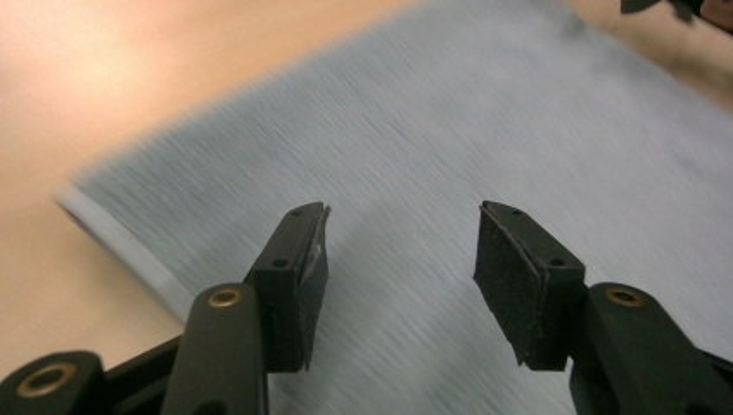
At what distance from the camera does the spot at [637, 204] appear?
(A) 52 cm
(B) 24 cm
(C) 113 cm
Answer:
(B) 24 cm
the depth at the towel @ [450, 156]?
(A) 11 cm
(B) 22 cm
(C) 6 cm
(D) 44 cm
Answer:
(B) 22 cm
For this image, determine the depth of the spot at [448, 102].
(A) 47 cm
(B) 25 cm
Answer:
(B) 25 cm
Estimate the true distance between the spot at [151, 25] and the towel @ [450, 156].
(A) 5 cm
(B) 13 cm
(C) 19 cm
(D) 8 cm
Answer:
(C) 19 cm
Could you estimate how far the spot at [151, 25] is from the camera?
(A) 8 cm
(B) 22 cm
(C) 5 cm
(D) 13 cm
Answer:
(B) 22 cm
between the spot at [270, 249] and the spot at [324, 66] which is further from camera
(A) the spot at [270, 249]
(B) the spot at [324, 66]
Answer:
(B) the spot at [324, 66]
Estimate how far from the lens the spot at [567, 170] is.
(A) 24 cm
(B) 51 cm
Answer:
(A) 24 cm
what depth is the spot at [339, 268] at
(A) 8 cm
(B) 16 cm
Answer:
(B) 16 cm
